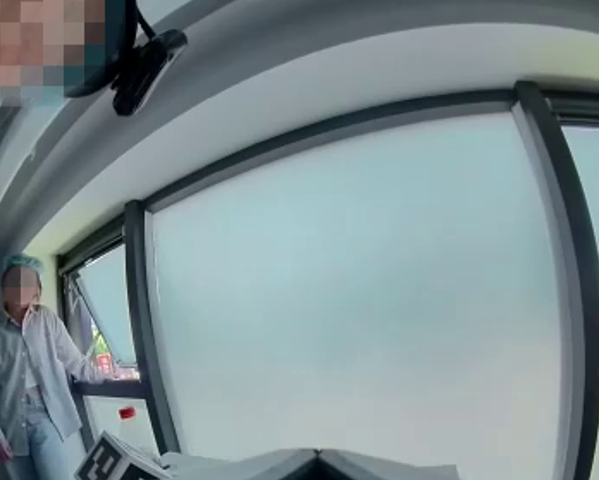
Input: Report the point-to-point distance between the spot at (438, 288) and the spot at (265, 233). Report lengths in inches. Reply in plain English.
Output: Measured in 3D, the distance from the spot at (438, 288) to the spot at (265, 233) is 25.4 inches.
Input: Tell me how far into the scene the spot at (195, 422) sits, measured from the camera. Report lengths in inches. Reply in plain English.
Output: The spot at (195, 422) lies at roughly 37.4 inches from the camera.
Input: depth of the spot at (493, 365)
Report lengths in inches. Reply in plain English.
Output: The z-distance from the camera to the spot at (493, 365) is 24.7 inches.
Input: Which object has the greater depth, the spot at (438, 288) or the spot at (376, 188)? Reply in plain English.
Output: Looking at the spot at (438, 288) and the spot at (376, 188), the one further back is the spot at (376, 188).
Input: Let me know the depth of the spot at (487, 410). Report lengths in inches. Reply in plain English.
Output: The camera's distance to the spot at (487, 410) comes out to 23.3 inches.
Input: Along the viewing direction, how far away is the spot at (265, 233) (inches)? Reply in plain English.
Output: The camera sees the spot at (265, 233) at a depth of 39.8 inches.
